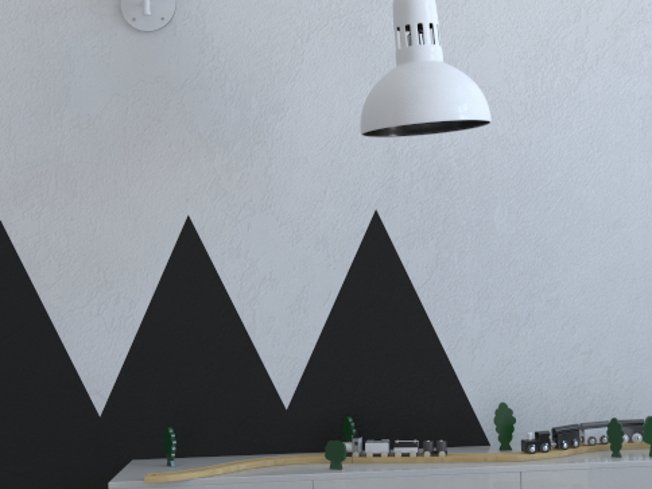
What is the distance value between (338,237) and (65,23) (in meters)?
0.59

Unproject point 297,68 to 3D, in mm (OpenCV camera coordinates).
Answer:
(-49, -303, 2057)

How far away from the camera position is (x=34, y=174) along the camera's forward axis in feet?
6.83

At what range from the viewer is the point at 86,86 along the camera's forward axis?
207cm

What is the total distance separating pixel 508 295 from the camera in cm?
205

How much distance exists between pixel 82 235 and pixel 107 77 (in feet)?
0.89

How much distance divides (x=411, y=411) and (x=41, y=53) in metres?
0.88

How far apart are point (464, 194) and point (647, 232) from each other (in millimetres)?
326

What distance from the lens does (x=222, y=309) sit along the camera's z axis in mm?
2072

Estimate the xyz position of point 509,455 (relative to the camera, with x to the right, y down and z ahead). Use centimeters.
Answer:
(30, 34, 191)

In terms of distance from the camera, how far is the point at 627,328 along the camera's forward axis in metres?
2.04

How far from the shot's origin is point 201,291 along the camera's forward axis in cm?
207

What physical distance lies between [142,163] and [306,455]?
0.57 meters

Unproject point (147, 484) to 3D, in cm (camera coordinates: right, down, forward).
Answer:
(-27, 37, 190)

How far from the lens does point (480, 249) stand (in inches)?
80.7

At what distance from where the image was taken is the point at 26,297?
2086 mm

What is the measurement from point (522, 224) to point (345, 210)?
12.0 inches

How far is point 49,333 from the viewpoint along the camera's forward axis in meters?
2.09
